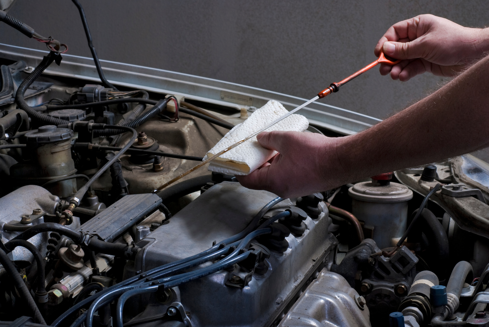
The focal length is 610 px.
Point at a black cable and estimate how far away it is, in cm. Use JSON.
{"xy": [143, 152], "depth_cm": 97.5}
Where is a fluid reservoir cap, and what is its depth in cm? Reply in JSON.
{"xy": [380, 192], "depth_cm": 93.8}
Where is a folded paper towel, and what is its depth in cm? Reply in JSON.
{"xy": [251, 146], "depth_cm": 82.1}
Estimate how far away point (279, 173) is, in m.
0.770
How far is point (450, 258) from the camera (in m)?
0.919
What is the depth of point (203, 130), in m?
1.110
